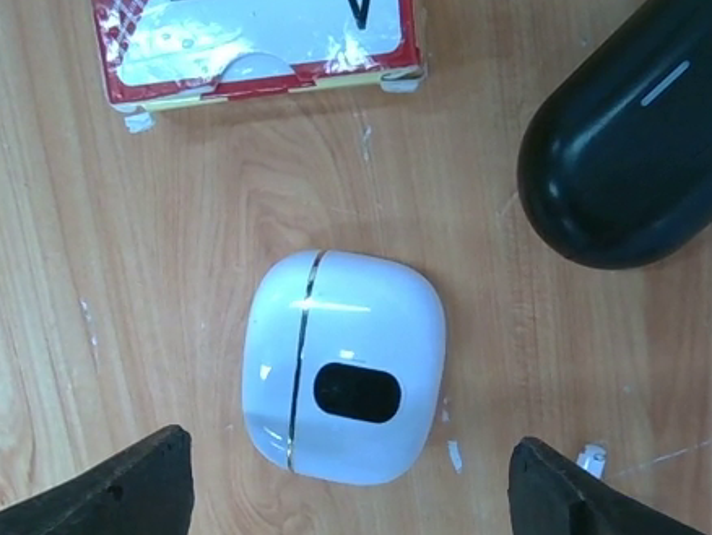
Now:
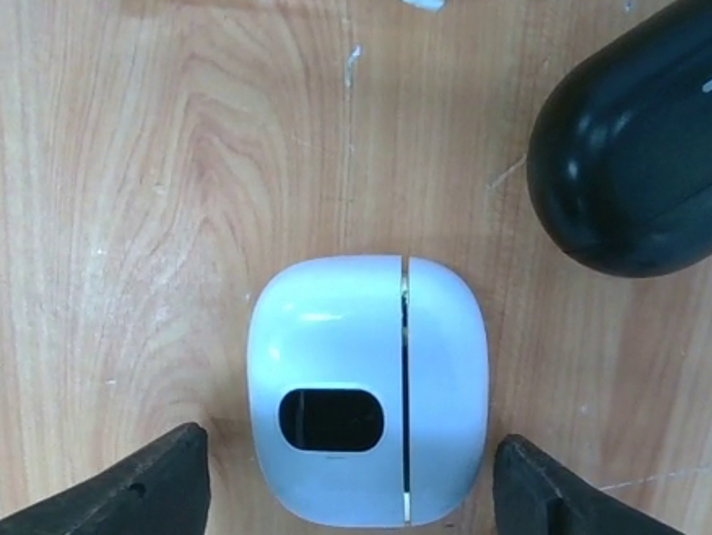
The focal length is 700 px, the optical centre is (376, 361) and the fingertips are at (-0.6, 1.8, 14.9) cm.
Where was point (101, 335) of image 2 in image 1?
[215, 391]
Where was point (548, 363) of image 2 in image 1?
[584, 354]
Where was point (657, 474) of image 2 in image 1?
[710, 437]
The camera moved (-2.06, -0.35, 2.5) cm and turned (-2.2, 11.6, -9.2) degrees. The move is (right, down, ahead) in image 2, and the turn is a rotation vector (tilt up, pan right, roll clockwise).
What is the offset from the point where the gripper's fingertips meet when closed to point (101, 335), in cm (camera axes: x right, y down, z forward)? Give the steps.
Match in image 1: (215, 391)
Lens distortion: small
Corrected for the turn = (215, 391) rotated by (2.2, -11.6, 9.2) degrees = (56, 325)
Disparity in x = 56 − 101 = -45 px
Pixels from centre = 56 − 376 = -320 px
Depth = (focal length × move right − pixels from centre × move ahead) / disparity = (700 × (-2.06) − (-320) × 2.5) / (-45) = (-1442 − (-800)) / (-45) = -642 / (-45) = 14.3 cm
Right of the camera = (x − centre x) × depth / focal length = (101 − 376) × 14.3 / 700 = -5.6 cm
Down from the camera = (y − centre y) × depth / focal length = (335 − 361) × 14.3 / 700 = -0.5 cm
Offset = (right, down, depth) − fingertips = (-5.6, -0.5, 14.3) − (-0.6, 1.8, 14.9) = (-5.0, -2.3, -0.6) cm
Between the fingers? no
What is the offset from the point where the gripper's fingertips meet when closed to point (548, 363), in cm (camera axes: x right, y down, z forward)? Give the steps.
Match in image 1: (584, 354)
Lens distortion: small
Corrected for the turn = (584, 354) rotated by (2.2, -11.6, 9.2) degrees = (438, 349)
Disparity in x = 438 − 548 = -110 px
Pixels from centre = 438 − 376 = 62 px
Depth = (focal length × move right − pixels from centre × move ahead) / disparity = (700 × (-2.06) − 62 × 2.5) / (-110) = (-1442 − 155) / (-110) = -1597 / (-110) = 14.5 cm
Right of the camera = (x − centre x) × depth / focal length = (548 − 376) × 14.5 / 700 = 3.6 cm
Down from the camera = (y − centre y) × depth / focal length = (363 − 361) × 14.5 / 700 = 0.0 cm
Offset = (right, down, depth) − fingertips = (3.6, 0.0, 14.5) − (-0.6, 1.8, 14.9) = (4.2, -1.8, -0.4) cm
Between the fingers? maybe
